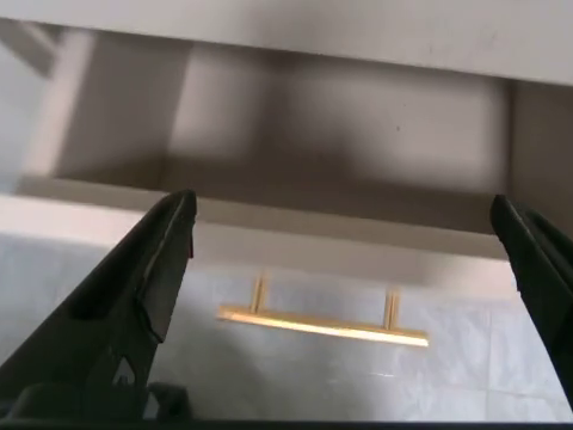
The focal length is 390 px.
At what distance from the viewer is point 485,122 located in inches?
14.43

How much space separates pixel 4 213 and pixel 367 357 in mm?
591

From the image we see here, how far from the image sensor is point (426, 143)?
0.370 meters

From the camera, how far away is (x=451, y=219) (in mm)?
358

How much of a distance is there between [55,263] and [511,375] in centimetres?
84.0

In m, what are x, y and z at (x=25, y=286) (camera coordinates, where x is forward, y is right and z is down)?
(0.747, -0.471, 0.129)

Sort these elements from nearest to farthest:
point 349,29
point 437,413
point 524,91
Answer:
1. point 349,29
2. point 524,91
3. point 437,413

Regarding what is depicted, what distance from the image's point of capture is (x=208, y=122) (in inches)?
15.48

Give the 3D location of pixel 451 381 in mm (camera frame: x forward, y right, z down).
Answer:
(649, 284, 286)

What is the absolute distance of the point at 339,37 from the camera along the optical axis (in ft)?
0.604

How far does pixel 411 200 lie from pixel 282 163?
0.129 metres

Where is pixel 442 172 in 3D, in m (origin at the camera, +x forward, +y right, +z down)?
(0.364, 0.149, -0.041)

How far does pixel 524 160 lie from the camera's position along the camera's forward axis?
1.076 feet

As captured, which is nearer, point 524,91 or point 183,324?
point 524,91

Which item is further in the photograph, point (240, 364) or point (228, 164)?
point (240, 364)

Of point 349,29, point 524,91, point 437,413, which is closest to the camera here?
point 349,29

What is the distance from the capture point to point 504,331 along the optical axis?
2.179ft

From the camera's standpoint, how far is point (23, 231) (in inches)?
8.37

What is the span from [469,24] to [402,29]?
2.8 centimetres

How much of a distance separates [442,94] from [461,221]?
127 mm

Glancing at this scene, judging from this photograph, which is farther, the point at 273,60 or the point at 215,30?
the point at 273,60

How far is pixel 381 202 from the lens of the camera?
367mm

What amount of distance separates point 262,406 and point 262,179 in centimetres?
45.5
